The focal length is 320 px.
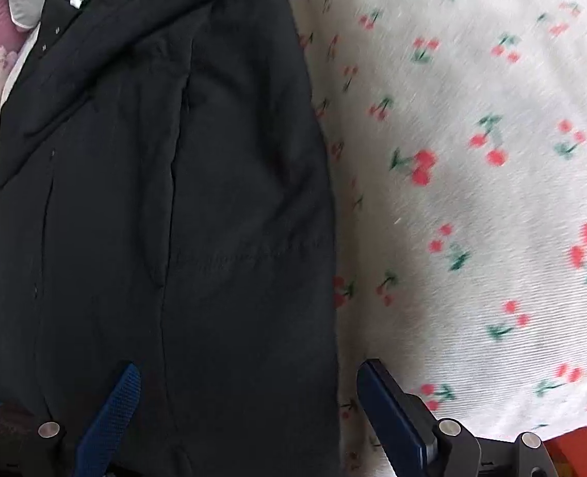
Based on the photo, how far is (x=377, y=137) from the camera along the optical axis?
124 mm

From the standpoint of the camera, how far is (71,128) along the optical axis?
247 millimetres

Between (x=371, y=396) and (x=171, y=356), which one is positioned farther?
(x=171, y=356)

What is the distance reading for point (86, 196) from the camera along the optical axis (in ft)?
0.686

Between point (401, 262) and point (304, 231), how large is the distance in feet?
0.144

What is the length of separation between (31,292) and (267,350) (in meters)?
0.270

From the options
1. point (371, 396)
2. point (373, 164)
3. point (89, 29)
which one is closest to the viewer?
point (371, 396)

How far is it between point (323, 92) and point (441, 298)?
0.353ft

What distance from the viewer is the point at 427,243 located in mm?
110

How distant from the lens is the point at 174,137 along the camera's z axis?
16.9 cm

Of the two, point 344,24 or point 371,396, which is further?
point 344,24

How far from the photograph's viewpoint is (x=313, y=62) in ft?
0.485

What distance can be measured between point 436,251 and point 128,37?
29.6 centimetres

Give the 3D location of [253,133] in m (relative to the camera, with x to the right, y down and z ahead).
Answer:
(-0.019, -0.054, 0.155)

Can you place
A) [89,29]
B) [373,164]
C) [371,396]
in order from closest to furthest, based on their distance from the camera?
1. [371,396]
2. [373,164]
3. [89,29]

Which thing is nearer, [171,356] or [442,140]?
[442,140]

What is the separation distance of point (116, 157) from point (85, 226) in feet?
0.192

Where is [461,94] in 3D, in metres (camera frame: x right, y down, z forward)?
(0.070, -0.060, 0.107)

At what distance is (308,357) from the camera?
12.8cm

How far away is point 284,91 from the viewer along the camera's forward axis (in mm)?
147

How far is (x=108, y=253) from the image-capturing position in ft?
0.613

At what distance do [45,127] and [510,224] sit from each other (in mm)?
438

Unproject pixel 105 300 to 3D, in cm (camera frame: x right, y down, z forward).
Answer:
(-12.4, 3.9, 18.1)
